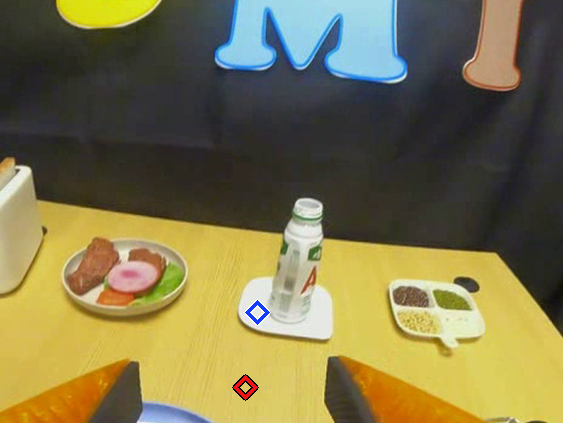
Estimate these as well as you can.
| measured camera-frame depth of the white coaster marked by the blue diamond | 57 centimeters. |
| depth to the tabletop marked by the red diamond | 43 centimeters. |
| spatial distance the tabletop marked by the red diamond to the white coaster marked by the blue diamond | 16 centimeters. |
